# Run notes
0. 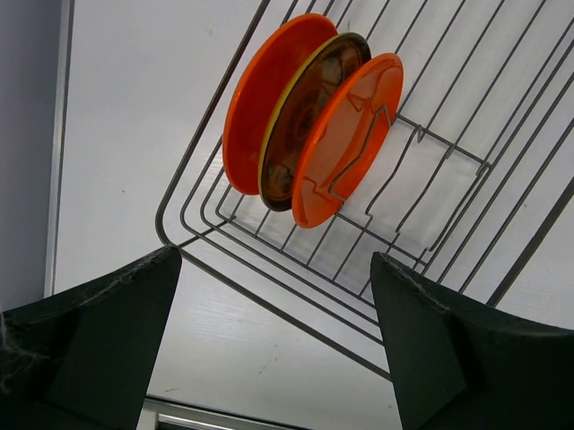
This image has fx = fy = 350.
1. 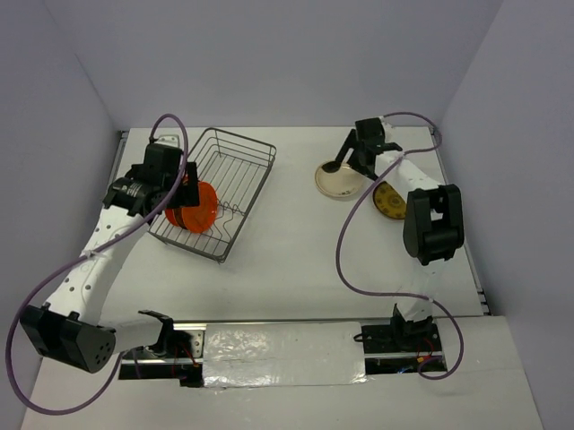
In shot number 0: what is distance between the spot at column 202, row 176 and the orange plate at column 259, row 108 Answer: 148 millimeters
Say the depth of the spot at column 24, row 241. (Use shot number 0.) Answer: 392 millimeters
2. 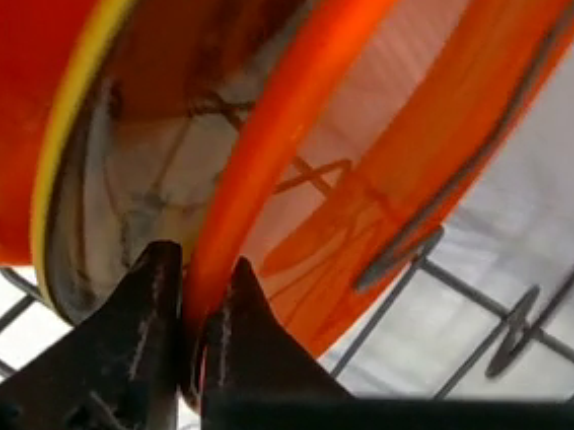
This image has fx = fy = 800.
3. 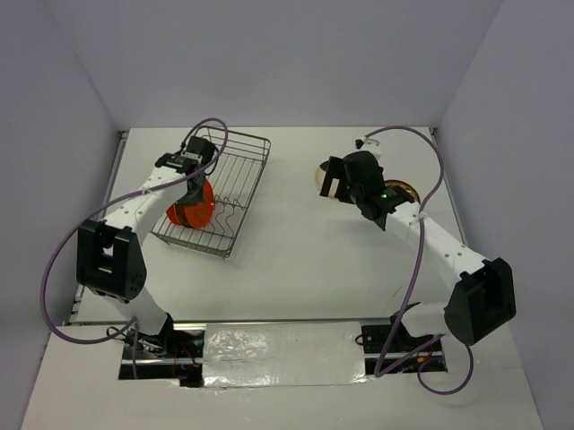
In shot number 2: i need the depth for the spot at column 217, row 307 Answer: 114 millimeters
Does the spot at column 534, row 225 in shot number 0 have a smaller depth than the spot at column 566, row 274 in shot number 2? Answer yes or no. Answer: No
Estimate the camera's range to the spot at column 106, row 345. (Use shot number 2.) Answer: 96 millimeters
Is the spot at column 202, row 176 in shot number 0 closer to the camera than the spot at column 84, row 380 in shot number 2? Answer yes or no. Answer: No
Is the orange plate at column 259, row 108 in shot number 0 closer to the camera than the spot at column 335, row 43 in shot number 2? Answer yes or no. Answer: No
